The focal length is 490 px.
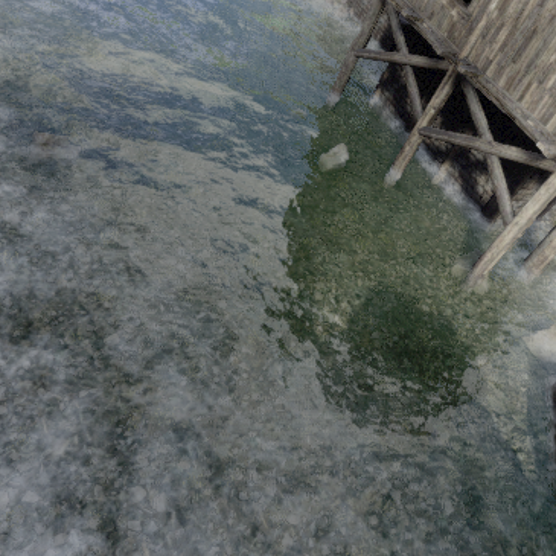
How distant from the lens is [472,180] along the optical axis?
15984 mm

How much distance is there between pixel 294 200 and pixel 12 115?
308 inches

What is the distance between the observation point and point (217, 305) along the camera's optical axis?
1122 cm

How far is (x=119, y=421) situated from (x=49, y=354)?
70.7 inches

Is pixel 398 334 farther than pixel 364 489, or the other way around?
pixel 398 334

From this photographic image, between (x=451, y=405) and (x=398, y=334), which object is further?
(x=398, y=334)

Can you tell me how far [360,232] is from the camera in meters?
14.4

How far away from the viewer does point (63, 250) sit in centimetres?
1094

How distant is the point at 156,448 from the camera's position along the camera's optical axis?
876 cm

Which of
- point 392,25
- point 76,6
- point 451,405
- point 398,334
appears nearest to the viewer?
point 451,405

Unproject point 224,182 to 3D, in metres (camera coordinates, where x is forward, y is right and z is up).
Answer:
(14.29, -1.50, 2.82)

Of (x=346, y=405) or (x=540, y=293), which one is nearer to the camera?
(x=346, y=405)

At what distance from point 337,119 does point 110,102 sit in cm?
817

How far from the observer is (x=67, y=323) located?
980 centimetres

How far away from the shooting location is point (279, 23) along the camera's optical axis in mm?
22990

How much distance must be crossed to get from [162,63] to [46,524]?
15302 millimetres

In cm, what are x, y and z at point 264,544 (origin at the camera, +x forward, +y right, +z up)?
(820, -18, -432)

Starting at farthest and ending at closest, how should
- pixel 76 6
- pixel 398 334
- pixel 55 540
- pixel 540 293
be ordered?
pixel 76 6 > pixel 540 293 > pixel 398 334 > pixel 55 540

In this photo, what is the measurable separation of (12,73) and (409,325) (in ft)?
43.8

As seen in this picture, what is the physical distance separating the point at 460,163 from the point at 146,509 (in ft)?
46.2

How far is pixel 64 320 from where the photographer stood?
983cm

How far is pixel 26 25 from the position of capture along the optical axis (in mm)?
16677

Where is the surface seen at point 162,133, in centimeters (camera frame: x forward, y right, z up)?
(1499, -345, 442)
